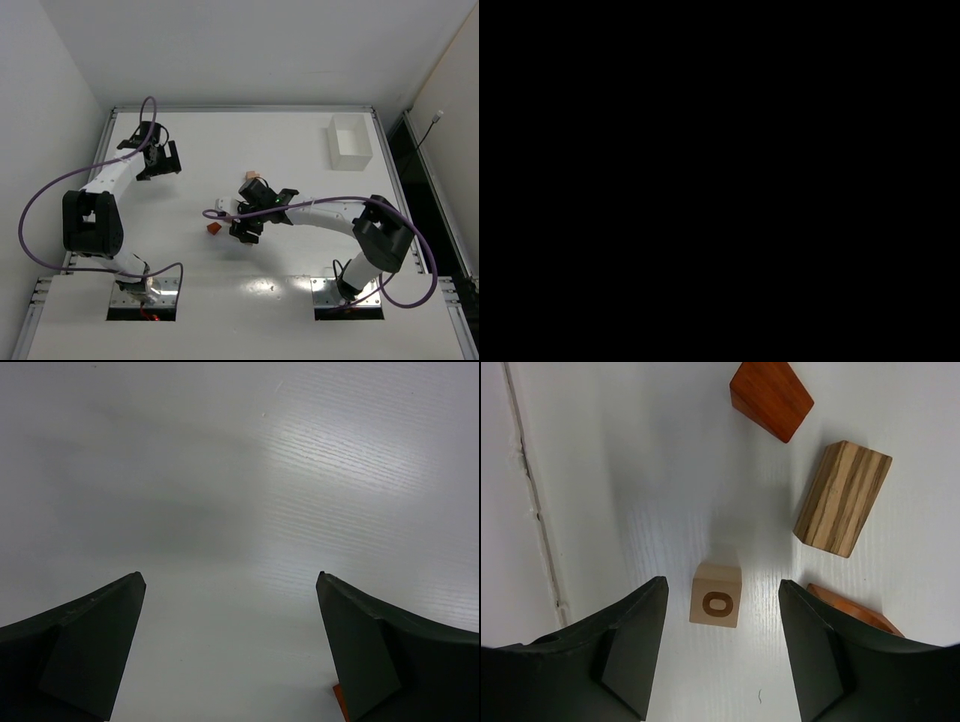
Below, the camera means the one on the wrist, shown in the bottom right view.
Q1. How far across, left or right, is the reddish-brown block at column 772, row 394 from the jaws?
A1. right 1.1 inches

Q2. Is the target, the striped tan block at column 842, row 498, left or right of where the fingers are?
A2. right

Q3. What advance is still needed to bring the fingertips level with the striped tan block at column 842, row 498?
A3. ~1.7 inches

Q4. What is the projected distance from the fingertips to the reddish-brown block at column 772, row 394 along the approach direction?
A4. ~3.2 inches

